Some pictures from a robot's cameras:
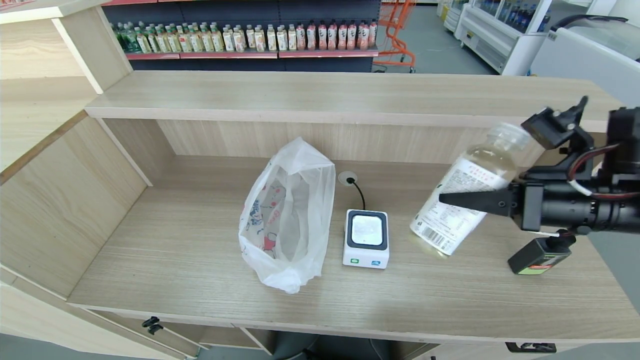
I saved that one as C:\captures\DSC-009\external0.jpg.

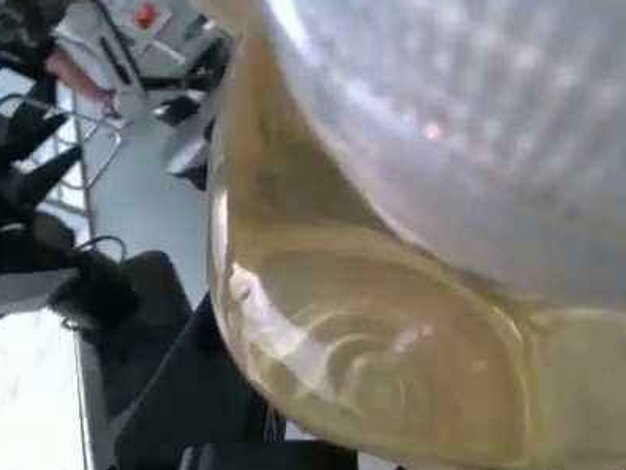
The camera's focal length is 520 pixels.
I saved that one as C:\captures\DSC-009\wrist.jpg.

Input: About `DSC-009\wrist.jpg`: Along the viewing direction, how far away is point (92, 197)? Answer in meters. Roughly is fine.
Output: That's 2.8 m.
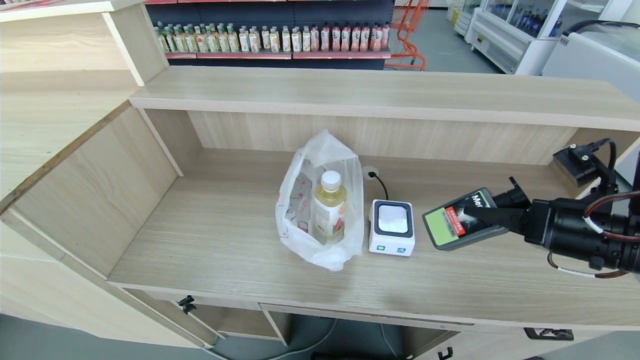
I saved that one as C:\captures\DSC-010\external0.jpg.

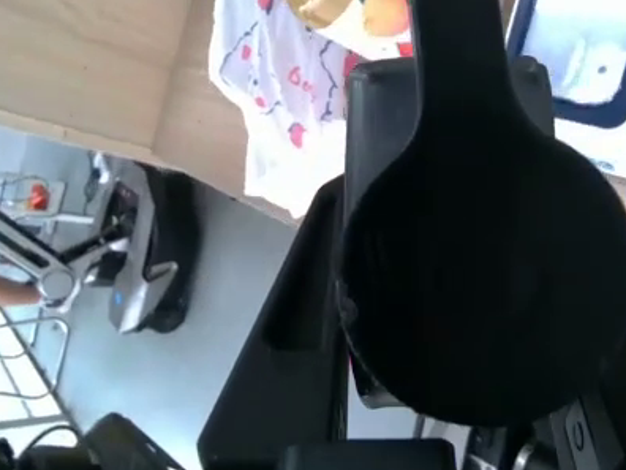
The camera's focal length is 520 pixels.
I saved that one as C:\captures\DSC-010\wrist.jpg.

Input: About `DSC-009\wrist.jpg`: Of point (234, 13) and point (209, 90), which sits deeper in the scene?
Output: Probably point (209, 90).
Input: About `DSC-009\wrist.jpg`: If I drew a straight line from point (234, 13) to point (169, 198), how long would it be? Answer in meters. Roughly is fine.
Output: I'd say 1.6 m.
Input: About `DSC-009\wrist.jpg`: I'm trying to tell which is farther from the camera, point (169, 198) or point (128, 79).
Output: Point (169, 198) is the farther one.
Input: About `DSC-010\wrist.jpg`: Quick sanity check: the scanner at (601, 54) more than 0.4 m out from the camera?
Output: no
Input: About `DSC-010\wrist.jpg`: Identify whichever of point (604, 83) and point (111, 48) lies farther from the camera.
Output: Point (111, 48), I'd say.
